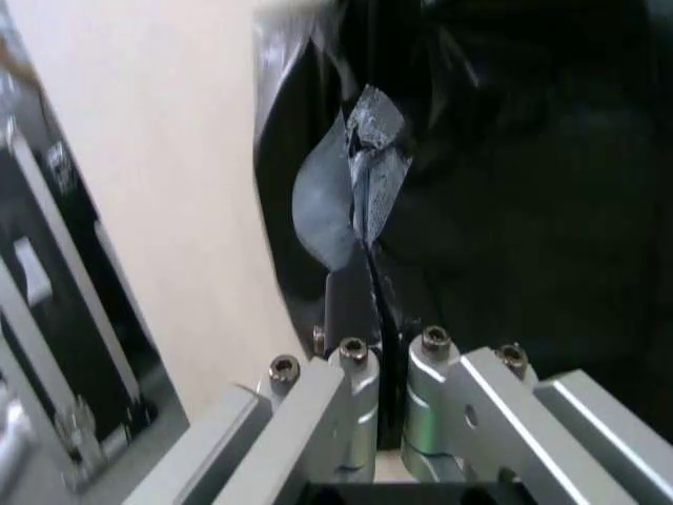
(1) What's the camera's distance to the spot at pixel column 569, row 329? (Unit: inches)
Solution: The z-distance from the camera to the spot at pixel column 569, row 329 is 9.3in.
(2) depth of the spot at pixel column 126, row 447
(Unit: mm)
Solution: From where the picture was taken, the spot at pixel column 126, row 447 is about 1021mm away.
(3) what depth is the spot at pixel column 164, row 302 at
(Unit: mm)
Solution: The camera is separated from the spot at pixel column 164, row 302 by 602mm.
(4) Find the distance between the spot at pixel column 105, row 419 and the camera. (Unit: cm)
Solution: The camera sees the spot at pixel column 105, row 419 at a depth of 98.5cm.
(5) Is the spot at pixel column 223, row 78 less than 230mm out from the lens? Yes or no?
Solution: no
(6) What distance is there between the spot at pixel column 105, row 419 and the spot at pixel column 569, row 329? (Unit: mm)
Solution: The segment joining the spot at pixel column 105, row 419 and the spot at pixel column 569, row 329 has a length of 1156mm.
